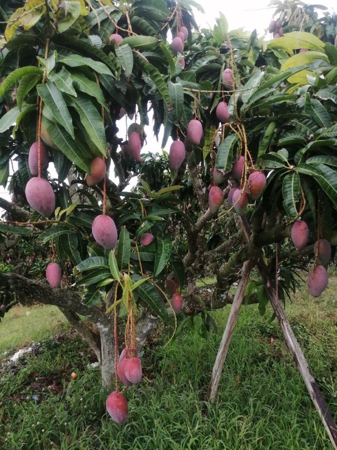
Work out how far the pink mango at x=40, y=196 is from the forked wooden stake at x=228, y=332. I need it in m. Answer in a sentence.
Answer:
The forked wooden stake at x=228, y=332 lies at a distance from the pink mango at x=40, y=196 of about 1.60 m.
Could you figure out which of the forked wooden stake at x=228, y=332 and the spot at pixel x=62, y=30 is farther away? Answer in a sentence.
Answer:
Checking the forked wooden stake at x=228, y=332 against the spot at pixel x=62, y=30, the farther from the camera turns out to be the forked wooden stake at x=228, y=332.
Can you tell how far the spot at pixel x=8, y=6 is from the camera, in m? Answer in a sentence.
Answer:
Looking through the camera, the spot at pixel x=8, y=6 is about 1.49 m away.
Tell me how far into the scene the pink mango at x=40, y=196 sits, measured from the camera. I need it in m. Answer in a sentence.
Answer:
The pink mango at x=40, y=196 sits 1.28 m from the camera.
